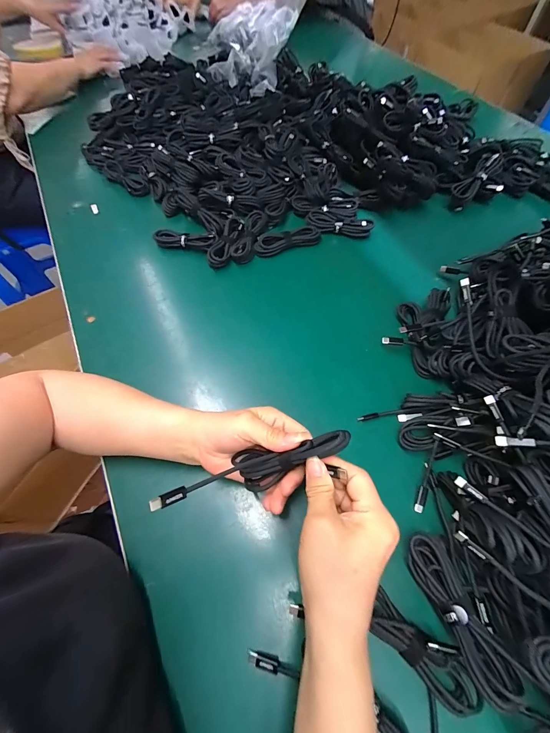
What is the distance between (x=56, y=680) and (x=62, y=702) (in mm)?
11

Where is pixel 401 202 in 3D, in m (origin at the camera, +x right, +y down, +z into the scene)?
(0.222, -0.289, 0.528)

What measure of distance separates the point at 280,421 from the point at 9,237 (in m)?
1.095

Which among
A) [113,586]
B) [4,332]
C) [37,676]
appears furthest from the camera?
[4,332]

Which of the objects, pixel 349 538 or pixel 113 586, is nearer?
pixel 349 538

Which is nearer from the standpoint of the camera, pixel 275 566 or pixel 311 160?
pixel 275 566

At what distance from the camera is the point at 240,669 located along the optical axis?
0.882 ft

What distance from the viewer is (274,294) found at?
64.7cm

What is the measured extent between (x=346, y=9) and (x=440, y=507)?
1.617 m

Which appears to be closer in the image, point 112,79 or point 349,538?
point 349,538

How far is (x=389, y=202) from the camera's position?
526mm

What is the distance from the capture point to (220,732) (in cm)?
24.7

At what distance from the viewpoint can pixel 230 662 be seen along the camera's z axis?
272 mm

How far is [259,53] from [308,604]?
3.471 feet

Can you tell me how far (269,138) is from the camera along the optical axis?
55.0 centimetres

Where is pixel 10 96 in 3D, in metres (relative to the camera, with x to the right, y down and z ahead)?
(-0.563, -0.577, 0.640)

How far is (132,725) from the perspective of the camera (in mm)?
198

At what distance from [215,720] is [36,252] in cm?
158.2

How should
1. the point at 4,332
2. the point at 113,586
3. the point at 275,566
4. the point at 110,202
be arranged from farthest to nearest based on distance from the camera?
the point at 4,332 → the point at 110,202 → the point at 275,566 → the point at 113,586

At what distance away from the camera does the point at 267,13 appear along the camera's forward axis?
87.2cm

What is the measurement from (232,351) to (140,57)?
0.891 metres

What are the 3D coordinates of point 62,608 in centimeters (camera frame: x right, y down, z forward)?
(-14.4, 16.5, 20.4)

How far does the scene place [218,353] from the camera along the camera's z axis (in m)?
0.720
